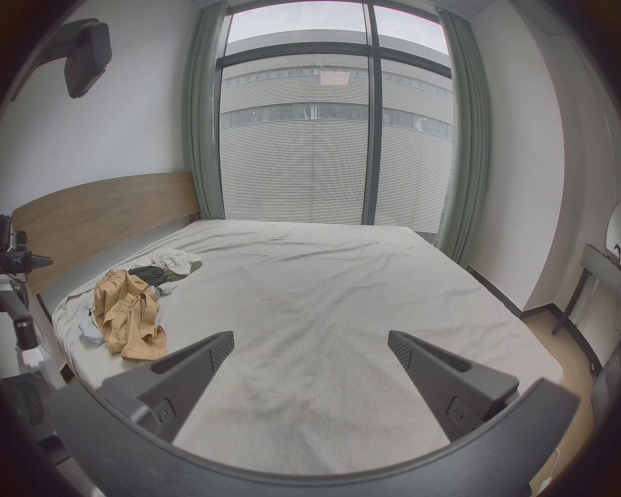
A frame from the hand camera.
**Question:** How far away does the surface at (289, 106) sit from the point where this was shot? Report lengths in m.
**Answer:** Estimated at 1.168 m.

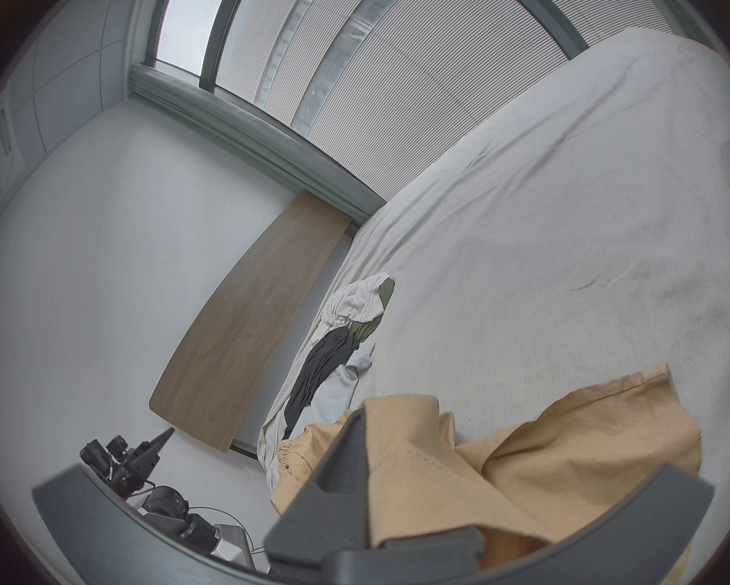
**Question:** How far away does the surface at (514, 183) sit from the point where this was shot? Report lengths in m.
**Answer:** Estimated at 0.325 m.

